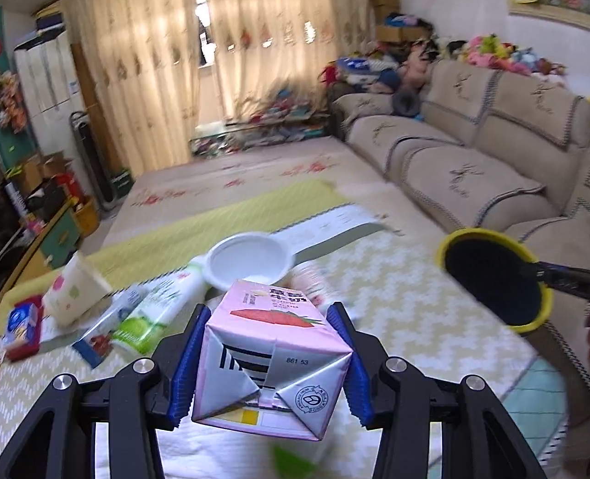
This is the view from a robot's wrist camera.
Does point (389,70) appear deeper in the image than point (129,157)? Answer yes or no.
No.
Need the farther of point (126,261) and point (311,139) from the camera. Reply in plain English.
Point (311,139) is farther.
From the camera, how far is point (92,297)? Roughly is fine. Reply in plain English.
About 1 ft from the camera.
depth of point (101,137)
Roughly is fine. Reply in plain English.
It's about 7 ft away.
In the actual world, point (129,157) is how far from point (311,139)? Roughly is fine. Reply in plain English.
Straight line: 6 ft.
